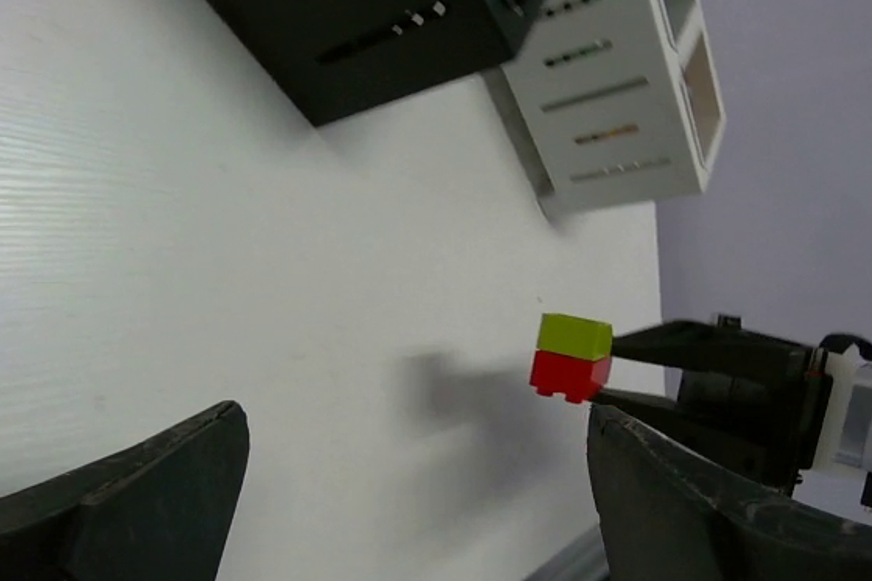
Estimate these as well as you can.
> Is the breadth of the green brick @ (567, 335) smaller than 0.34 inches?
no
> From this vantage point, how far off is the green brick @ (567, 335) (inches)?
12.7 inches
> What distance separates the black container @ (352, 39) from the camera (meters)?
0.272 meters
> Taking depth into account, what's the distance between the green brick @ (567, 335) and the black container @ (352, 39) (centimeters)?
17.6 centimeters
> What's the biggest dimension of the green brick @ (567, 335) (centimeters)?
4.0 centimeters
